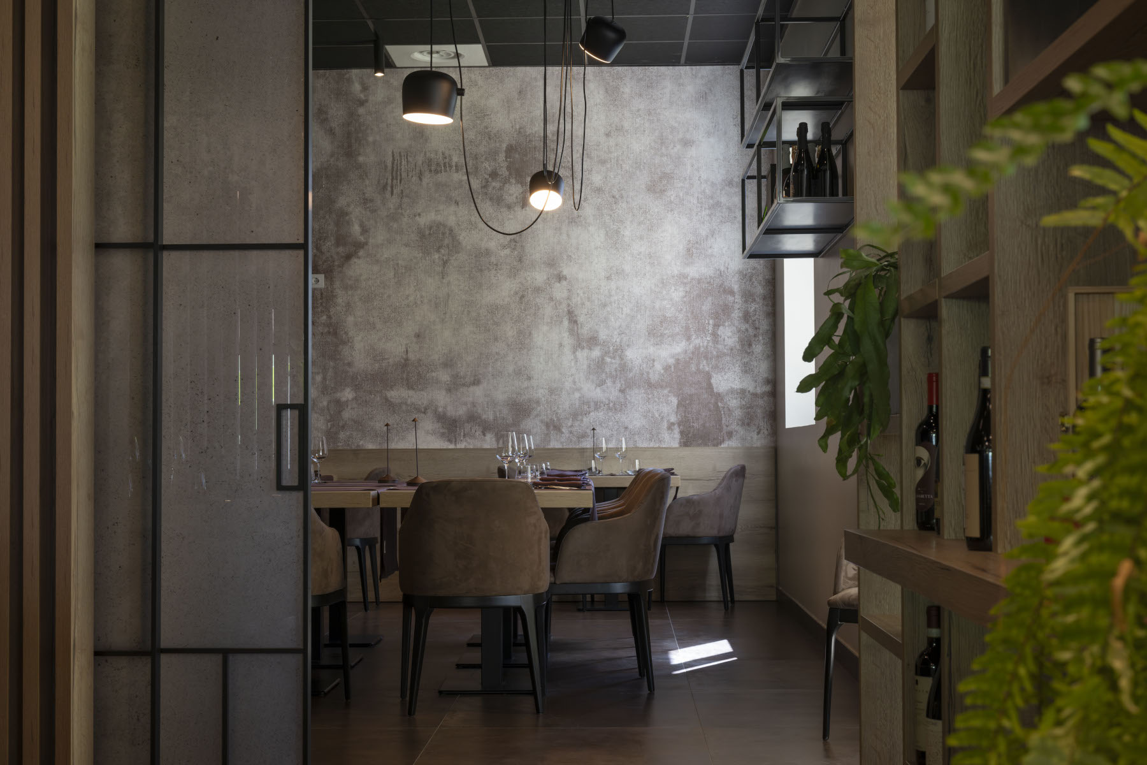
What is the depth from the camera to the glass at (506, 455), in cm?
650.3
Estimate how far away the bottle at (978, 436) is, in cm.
243.1
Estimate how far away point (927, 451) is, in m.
2.90
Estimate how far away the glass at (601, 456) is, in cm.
914.0
